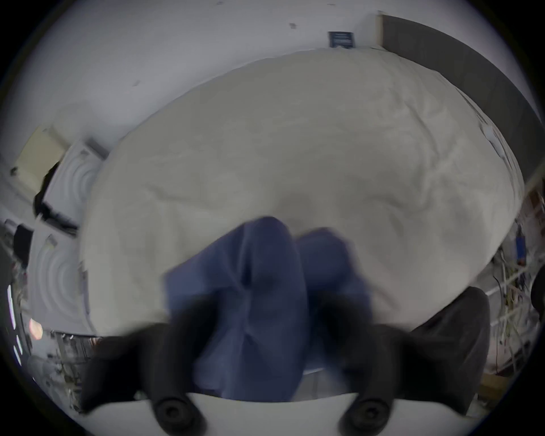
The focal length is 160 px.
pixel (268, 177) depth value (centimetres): 19.4
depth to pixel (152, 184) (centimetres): 25.2
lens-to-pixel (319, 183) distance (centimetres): 17.9
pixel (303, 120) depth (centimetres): 21.8
